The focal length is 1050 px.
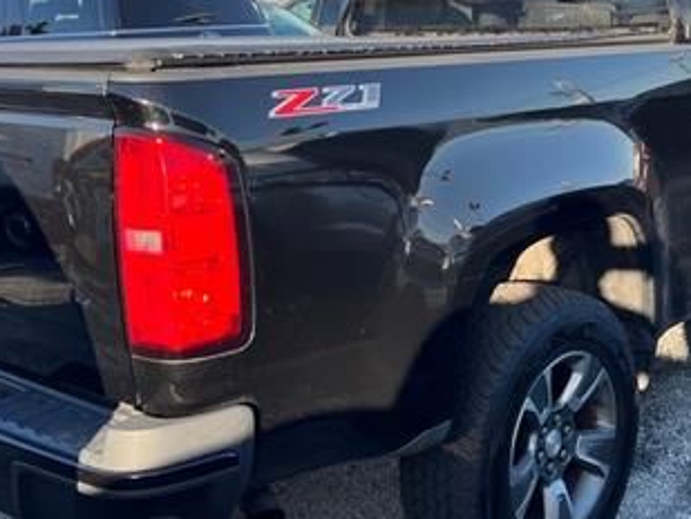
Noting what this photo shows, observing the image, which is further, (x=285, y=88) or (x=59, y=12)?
(x=59, y=12)

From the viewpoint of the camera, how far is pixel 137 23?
27.1 feet

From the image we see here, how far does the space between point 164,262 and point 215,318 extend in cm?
16

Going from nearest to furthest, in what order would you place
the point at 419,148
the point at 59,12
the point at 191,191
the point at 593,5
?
the point at 191,191 < the point at 419,148 < the point at 593,5 < the point at 59,12

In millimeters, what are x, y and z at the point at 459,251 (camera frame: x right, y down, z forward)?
(278, -20, 2546)

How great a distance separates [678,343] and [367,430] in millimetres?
2684

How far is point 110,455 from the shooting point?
2.15 m

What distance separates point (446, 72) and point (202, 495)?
1.16m

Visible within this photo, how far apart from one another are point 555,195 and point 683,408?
1674 millimetres

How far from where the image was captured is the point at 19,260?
244 cm

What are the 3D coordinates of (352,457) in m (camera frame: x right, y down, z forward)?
(0.02, 0.46, 2.51)

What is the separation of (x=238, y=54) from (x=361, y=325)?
67 centimetres

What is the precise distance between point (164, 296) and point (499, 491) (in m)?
1.15

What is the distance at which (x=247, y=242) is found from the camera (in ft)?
7.05

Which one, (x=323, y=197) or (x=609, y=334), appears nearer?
(x=323, y=197)

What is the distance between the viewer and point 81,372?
2.36 m

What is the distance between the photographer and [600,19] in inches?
144

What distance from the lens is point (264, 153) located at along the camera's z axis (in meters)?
2.17

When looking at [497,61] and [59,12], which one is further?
[59,12]

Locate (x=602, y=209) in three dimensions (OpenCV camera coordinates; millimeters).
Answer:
(757, -148, 3040)

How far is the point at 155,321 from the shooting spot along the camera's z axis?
213 cm

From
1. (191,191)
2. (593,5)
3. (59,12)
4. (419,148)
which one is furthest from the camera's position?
(59,12)

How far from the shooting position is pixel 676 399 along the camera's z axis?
4180 millimetres
